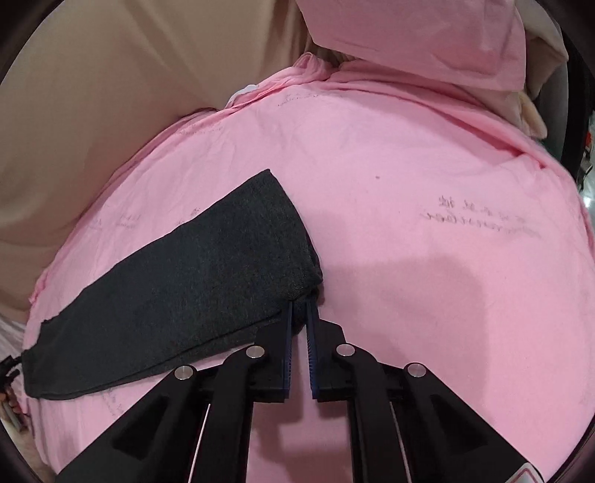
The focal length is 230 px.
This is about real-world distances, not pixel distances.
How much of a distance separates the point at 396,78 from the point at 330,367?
340mm

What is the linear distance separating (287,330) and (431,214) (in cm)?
11.3

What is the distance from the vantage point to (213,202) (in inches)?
8.31

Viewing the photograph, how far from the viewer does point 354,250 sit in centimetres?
13.4

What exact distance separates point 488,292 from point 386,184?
0.333 ft

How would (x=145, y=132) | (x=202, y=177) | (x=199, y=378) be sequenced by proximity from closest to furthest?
(x=199, y=378) < (x=202, y=177) < (x=145, y=132)

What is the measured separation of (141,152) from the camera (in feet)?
1.313

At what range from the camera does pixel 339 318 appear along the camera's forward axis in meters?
0.116

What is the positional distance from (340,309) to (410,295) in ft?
0.125

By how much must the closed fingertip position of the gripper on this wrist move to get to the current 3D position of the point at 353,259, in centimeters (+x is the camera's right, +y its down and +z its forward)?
(3.0, -3.2, 0.2)

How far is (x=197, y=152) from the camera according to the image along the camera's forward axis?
30.4 cm

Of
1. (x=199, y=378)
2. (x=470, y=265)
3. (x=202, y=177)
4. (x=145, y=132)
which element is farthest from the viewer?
(x=145, y=132)

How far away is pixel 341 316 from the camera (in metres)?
0.116

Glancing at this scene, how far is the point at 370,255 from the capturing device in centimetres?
12.9

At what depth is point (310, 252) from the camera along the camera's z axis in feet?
0.430

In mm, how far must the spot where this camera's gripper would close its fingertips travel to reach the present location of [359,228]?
63

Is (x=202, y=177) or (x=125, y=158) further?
(x=125, y=158)

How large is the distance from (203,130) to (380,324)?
42.1 centimetres

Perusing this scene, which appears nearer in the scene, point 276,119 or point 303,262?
point 303,262

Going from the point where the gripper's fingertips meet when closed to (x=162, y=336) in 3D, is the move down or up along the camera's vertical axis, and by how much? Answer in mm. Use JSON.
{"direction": "down", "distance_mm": 23}

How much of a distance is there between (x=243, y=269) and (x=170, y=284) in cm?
6.6

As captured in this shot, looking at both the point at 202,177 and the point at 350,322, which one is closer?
the point at 350,322

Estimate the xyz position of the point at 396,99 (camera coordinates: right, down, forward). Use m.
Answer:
(0.123, -0.193, 0.229)

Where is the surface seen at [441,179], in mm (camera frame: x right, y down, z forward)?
(107, -54, 144)

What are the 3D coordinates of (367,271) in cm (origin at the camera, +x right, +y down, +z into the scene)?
(3.8, 1.1, 12.4)

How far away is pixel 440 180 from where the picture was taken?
144 mm

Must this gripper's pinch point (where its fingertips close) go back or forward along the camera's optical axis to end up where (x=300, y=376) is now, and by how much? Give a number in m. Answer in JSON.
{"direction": "back", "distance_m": 0.025}
